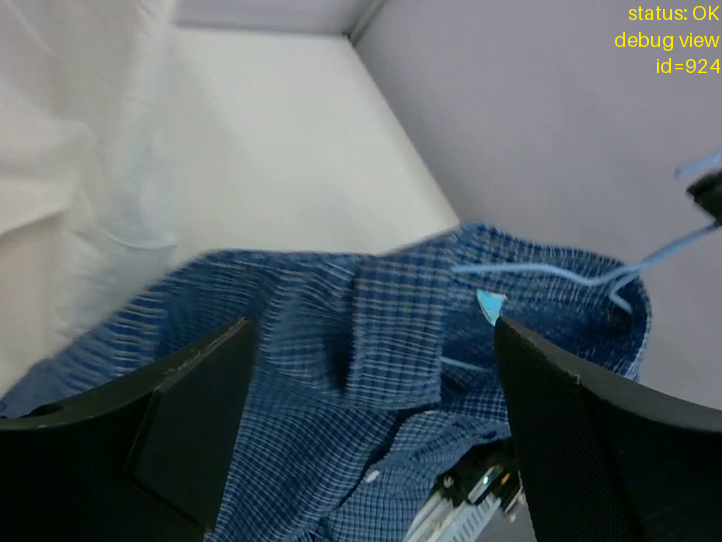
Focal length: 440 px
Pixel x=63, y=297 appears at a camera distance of 33.4 cm.
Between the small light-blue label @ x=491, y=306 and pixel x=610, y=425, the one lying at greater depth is the small light-blue label @ x=491, y=306.
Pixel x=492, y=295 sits 24.7 cm from the camera.
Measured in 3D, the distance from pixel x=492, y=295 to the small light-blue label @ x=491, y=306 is 0.7 cm.
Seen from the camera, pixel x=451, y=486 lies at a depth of 57.4 cm.
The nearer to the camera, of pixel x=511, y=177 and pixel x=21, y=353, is pixel x=21, y=353.
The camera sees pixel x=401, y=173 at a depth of 80.5 cm.
